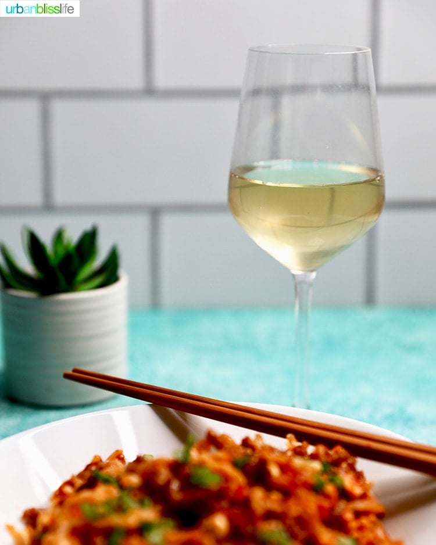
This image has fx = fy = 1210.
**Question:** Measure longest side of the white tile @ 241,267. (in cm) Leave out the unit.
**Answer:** 16.2

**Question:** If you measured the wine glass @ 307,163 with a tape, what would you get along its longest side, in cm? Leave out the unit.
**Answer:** 18.7

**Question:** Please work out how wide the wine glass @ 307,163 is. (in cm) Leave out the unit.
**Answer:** 7.8

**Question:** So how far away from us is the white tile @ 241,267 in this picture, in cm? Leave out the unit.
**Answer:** 95.6

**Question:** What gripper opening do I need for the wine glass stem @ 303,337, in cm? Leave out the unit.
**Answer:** 0.8

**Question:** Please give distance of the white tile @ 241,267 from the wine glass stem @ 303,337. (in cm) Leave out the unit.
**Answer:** 29.6

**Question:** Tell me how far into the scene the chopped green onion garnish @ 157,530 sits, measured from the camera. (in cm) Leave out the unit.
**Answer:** 45.6

